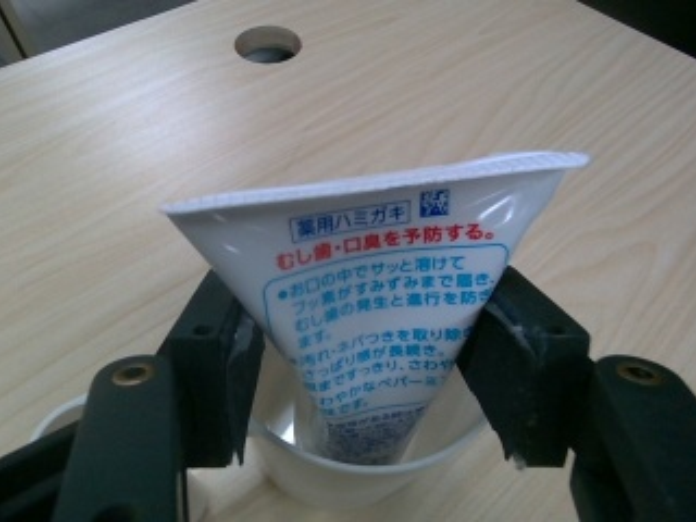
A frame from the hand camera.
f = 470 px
(1) Find the depth of the white cup at (364,481). Don't guess: give 'can't see it' if it isn't shown.
Solution: Roughly 92 mm
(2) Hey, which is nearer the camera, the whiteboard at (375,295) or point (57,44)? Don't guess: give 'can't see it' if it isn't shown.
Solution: can't see it
(3) Which is the more faraway one, point (418,27) or the white toothpaste tube at (375,262)? Don't guess: give 'can't see it' if it isn't shown.
Solution: Point (418,27)
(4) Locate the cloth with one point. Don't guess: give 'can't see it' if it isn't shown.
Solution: can't see it
